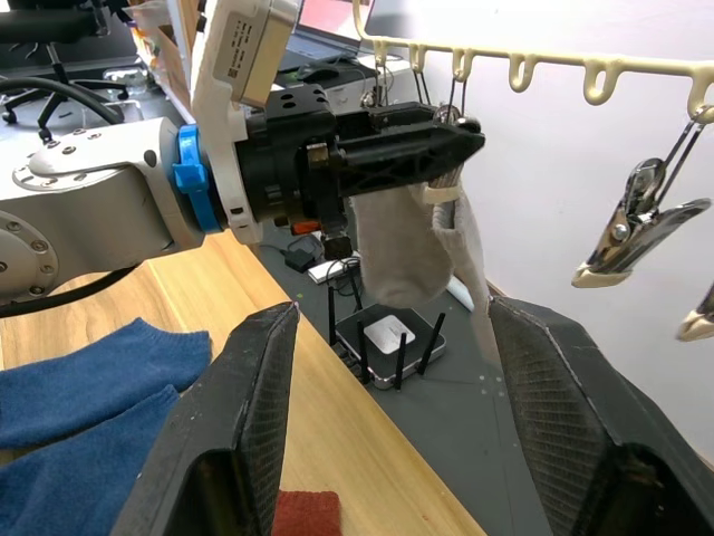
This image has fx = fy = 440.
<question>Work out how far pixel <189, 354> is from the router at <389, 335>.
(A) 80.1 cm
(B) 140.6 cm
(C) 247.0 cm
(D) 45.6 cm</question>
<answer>(A) 80.1 cm</answer>
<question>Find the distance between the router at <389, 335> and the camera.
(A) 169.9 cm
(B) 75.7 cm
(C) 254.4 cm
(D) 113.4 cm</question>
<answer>(D) 113.4 cm</answer>
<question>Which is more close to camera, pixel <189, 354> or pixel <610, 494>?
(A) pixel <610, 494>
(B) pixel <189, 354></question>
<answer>(A) pixel <610, 494></answer>
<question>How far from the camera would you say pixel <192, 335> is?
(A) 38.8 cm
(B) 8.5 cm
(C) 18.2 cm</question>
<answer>(A) 38.8 cm</answer>
